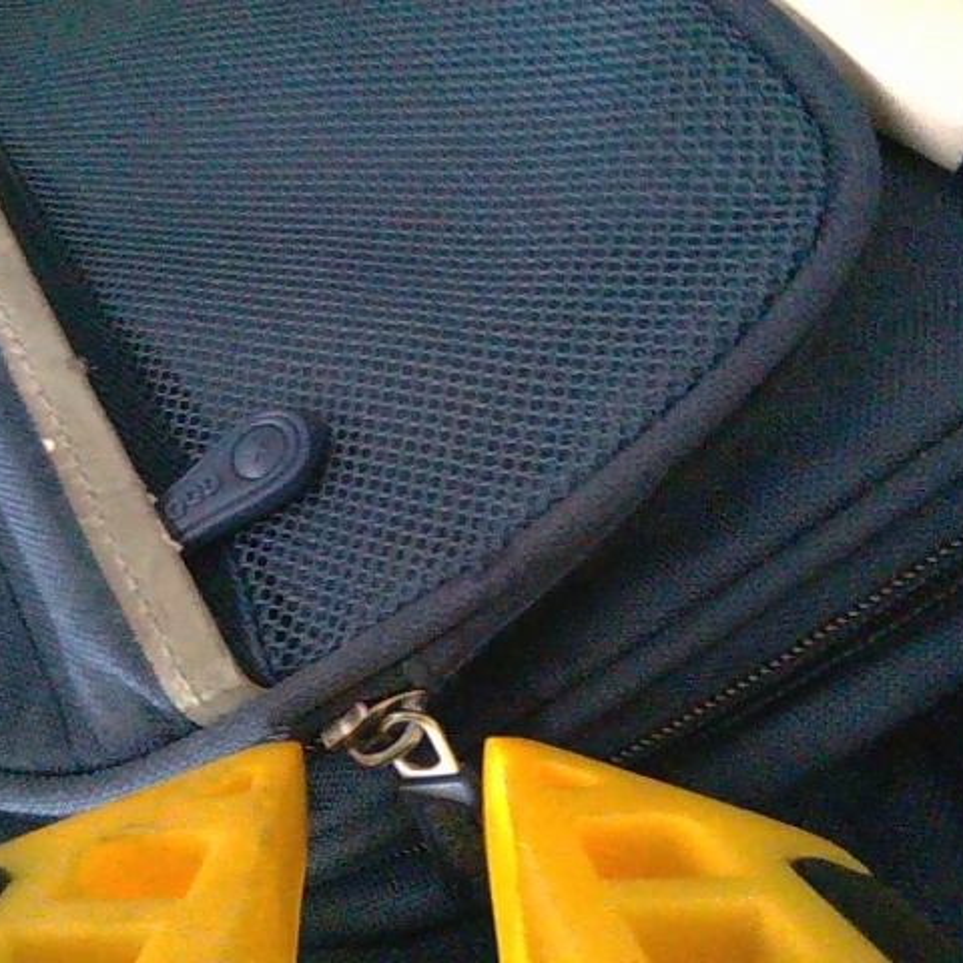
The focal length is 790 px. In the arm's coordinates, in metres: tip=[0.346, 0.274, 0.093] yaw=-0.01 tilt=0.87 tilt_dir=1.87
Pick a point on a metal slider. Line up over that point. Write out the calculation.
Metal slider: at (396, 733)
Where the gripper would land: (404, 779)
Gap right in the image: about -0.001 m
Gap up in the image: about 0.006 m
Image right, in the arm's axes = (cos(yaw), sin(yaw)) = (cos(-0.01), sin(-0.01)) = (1.000, -0.010)
Image up, in the arm's axes = (-sin(yaw), cos(yaw)) = (0.010, 1.000)
Move = gap right * image right + gap up * image up = -0.001 * (1.000, -0.010) + 0.006 * (0.010, 1.000) = (-0.001, 0.006) m
New position = tip + move = (0.346, 0.274) + (-0.001, 0.006) = (0.345, 0.280) m
Distance to move = sqrt((-0.001)^2 + 0.006^2) = 0.006 m
Lined up already (within 0.02 m)? 0.006 < 0.02, so yes
